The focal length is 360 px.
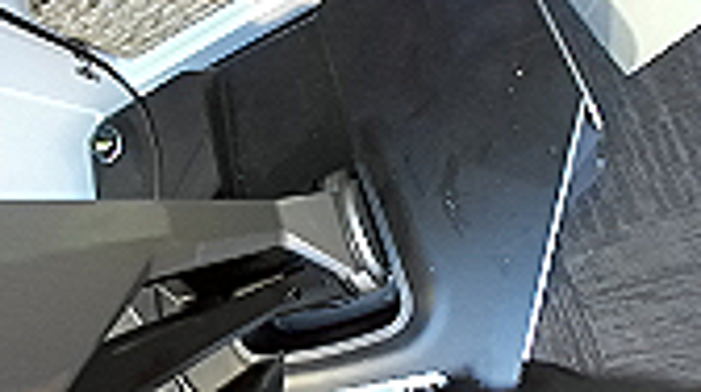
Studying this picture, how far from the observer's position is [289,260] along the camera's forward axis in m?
0.29

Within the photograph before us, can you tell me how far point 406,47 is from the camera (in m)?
0.42

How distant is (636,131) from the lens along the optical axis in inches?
23.16

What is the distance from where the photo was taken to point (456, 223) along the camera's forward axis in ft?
1.25

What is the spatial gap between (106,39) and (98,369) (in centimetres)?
75.5

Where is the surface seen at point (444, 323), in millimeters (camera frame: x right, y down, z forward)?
(106, 128, 374)

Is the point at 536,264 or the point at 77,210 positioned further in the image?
the point at 536,264

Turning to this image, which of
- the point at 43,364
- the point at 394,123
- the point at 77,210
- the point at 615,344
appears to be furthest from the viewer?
the point at 615,344

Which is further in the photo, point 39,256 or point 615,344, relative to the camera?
point 615,344

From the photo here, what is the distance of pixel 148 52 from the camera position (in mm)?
765

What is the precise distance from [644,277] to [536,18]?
18.64 inches

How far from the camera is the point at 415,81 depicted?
415 millimetres

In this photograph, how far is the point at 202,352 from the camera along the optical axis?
0.17 meters

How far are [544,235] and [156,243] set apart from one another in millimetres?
340

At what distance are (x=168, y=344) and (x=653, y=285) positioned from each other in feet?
2.36

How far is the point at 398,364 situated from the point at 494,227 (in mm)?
175

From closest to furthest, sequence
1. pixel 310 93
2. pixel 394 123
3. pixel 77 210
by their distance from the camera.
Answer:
1. pixel 77 210
2. pixel 394 123
3. pixel 310 93

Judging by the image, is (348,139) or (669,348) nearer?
(348,139)

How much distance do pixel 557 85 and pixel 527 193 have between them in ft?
0.37

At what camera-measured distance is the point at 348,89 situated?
444 millimetres

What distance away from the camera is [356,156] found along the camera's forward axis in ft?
1.25

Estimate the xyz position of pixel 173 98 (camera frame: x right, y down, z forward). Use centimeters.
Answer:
(-24.7, -14.9, 53.7)

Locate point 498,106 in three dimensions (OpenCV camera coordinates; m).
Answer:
(0.165, -0.097, 0.381)
